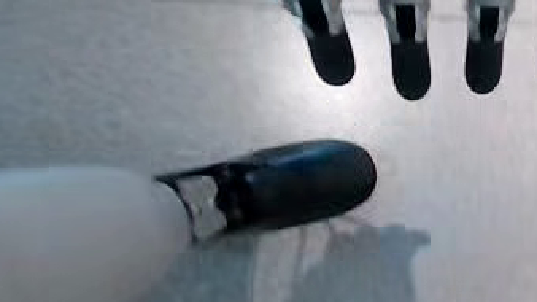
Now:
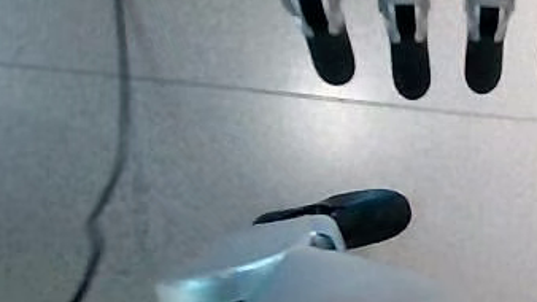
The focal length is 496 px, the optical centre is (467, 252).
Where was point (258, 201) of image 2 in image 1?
[159, 160]
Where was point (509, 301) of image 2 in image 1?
[526, 286]
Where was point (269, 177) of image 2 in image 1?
[173, 125]
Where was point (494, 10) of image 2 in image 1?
on the gripper
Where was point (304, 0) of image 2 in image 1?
on the gripper
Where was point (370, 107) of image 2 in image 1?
hidden
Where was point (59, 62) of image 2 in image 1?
out of view
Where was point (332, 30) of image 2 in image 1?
on the gripper
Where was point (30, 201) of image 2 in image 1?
out of view
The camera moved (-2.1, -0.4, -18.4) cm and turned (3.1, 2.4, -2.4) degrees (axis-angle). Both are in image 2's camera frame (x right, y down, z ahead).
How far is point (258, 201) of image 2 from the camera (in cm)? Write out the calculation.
Match in image 1: (159, 160)
Lens distortion: small
Corrected for the turn = (159, 160) rotated by (-3.1, -2.4, 2.4) degrees = (136, 172)
Disparity in x = 136 − 258 = -122 px
Pixels from centre = 136 − 467 = -331 px
Depth = (focal length × move right − pixels from centre × move ahead) ÷ disparity = (496 × (-2.1) − (-331) × (-18.4)) ÷ (-122) = (-1041.6 − 6090.4) ÷ (-122) = -7132 ÷ (-122) = 58.5 cm
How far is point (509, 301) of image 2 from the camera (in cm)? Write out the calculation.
Match in image 1: (526, 286)
Lens distortion: small
Corrected for the turn = (526, 286) rotated by (-3.1, -2.4, 2.4) degrees = (503, 315)
Disparity in y = 315 − 301 = 14 px
Pixels from centre = 315 − 252 = 63 px
Depth = (focal length × move down − pixels from centre × move ahead) ÷ disparity = (496 × (-0.4) − 63 × (-18.4)) ÷ 14 = (-198.4 − (-1159.2)) ÷ 14 = 960.8 ÷ 14 = 68.6 cm
